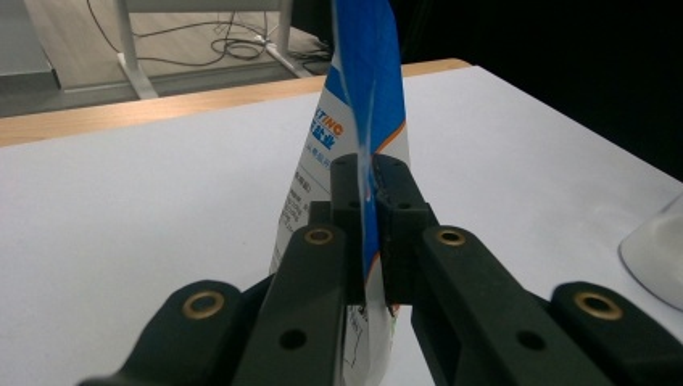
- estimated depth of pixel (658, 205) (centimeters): 39.5
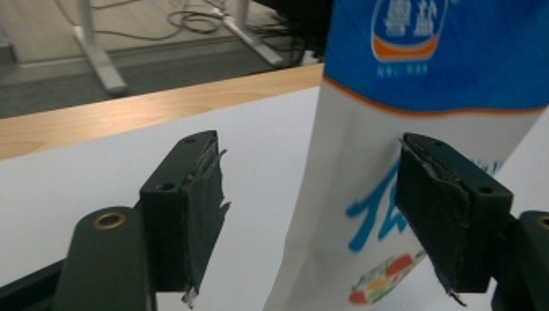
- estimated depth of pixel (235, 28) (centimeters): 200.1
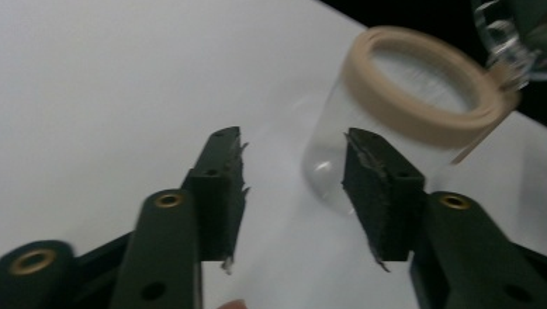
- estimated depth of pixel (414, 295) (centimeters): 17.6
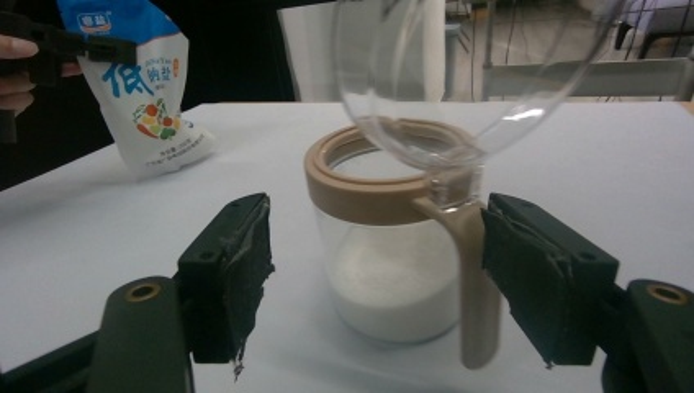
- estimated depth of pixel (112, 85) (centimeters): 35.2
